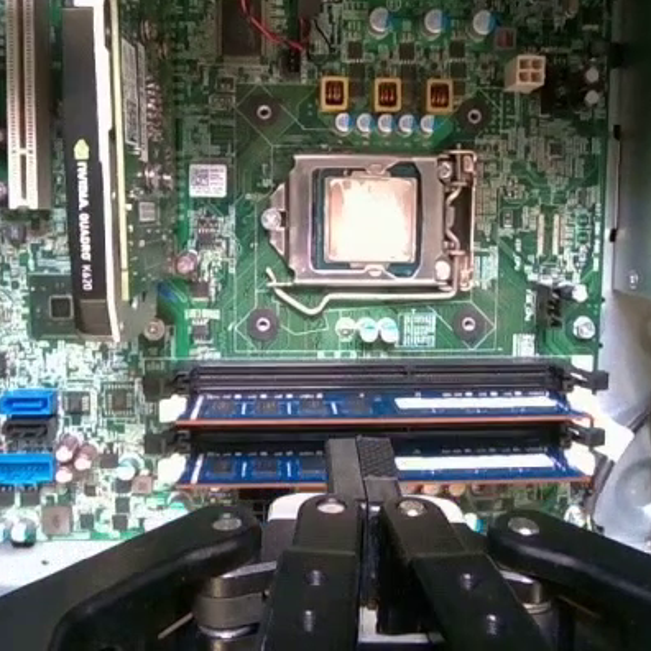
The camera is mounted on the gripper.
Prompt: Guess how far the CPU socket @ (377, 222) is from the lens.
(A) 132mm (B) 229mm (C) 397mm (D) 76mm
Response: B

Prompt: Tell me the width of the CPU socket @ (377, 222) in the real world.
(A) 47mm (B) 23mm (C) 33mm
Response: A

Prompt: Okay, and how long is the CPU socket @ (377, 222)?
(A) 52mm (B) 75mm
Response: B

